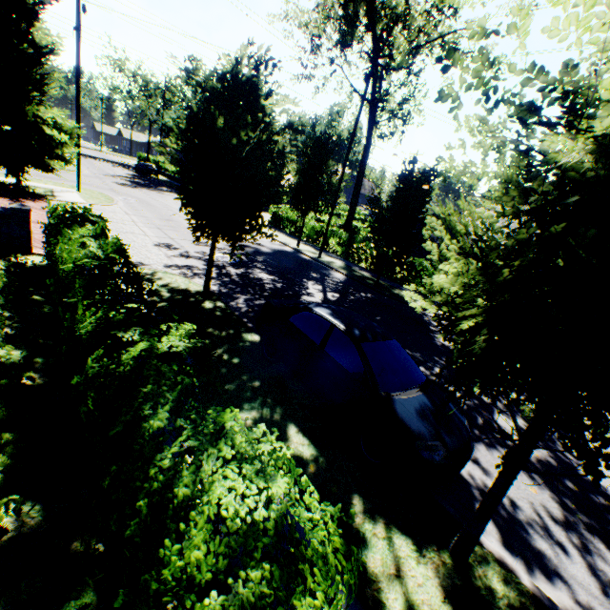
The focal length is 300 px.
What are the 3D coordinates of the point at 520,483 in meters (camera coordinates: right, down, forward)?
(3.90, 3.22, 5.50)

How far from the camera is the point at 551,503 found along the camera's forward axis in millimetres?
5246

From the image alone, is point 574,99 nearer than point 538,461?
Yes

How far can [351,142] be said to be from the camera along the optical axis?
17.2 meters

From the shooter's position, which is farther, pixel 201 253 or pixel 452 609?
pixel 201 253

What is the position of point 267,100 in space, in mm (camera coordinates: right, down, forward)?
(-950, -5158, 7695)

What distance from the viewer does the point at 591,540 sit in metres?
4.74

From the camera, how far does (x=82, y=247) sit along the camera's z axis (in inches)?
248

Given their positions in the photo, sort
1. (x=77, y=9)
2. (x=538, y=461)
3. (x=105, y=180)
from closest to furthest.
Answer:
1. (x=538, y=461)
2. (x=77, y=9)
3. (x=105, y=180)

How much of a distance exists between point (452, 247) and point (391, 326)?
8086 mm

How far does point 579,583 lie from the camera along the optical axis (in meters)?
4.06

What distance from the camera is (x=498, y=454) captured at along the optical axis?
6.11 meters

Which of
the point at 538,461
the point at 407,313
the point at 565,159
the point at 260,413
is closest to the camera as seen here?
the point at 565,159

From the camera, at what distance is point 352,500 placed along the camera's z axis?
13.8ft

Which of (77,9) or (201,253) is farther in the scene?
(77,9)

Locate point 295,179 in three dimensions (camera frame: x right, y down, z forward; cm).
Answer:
(-59, -823, 2002)

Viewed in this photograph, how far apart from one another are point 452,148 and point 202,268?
34.1ft

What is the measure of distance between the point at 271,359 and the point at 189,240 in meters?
11.1

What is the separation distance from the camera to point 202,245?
1529 centimetres

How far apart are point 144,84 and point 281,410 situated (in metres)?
72.3

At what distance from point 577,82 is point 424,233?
1.87 metres

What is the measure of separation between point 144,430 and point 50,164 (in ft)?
63.7

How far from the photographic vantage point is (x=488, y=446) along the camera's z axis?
20.5 ft
